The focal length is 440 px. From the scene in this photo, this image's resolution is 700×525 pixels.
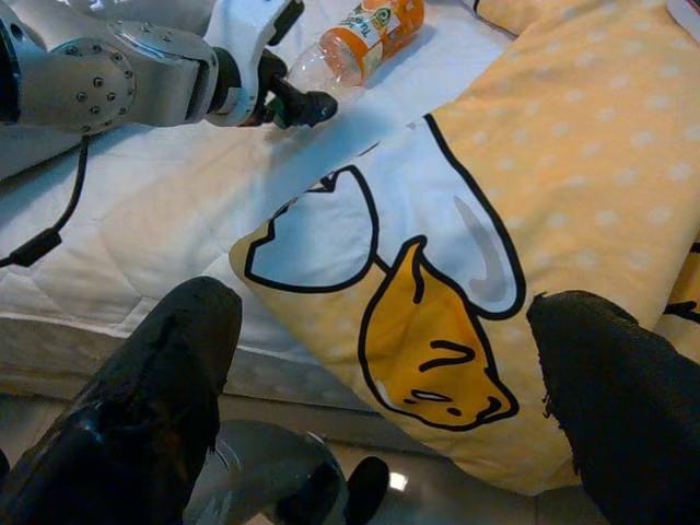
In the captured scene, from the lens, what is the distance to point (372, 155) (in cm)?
34.6

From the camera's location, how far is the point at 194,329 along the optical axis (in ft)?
0.258

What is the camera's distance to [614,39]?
29.8 centimetres

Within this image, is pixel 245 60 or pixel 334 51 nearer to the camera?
pixel 245 60

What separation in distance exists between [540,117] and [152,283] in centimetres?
36.6

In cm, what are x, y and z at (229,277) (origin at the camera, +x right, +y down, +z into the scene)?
(-10.8, 1.6, 39.0)

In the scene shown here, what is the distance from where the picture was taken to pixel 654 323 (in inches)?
9.99

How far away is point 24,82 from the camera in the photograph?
0.687 feet

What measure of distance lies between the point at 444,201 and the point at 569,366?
0.768 ft

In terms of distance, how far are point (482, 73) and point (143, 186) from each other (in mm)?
338

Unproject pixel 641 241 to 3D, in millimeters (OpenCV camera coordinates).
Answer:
(167, -10, 252)

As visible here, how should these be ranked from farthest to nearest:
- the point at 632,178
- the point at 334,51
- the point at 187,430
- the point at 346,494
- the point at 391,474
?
1. the point at 391,474
2. the point at 346,494
3. the point at 334,51
4. the point at 632,178
5. the point at 187,430

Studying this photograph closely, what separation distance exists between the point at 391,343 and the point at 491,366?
7.6cm

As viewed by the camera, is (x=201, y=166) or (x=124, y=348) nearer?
(x=124, y=348)

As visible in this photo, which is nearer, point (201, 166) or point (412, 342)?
point (412, 342)

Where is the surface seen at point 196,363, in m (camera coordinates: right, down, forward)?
(-0.026, 0.018, 0.074)

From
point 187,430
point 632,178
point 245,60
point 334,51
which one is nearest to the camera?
point 187,430

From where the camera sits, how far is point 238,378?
0.548m

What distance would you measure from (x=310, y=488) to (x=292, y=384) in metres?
0.110

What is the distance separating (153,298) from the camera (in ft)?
1.417

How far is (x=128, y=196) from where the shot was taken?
44.6 centimetres

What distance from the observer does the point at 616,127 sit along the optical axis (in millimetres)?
275

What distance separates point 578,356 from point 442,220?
0.756 feet
